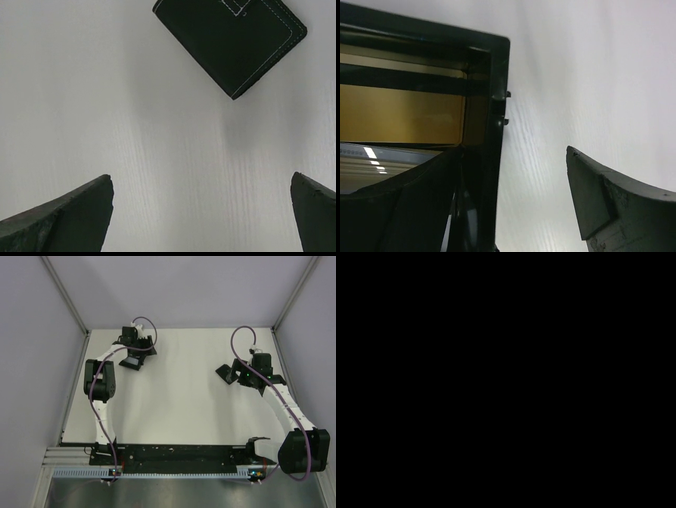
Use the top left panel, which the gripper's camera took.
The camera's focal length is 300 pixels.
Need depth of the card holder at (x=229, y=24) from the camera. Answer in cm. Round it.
24

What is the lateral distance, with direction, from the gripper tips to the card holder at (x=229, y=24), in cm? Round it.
2 to the right

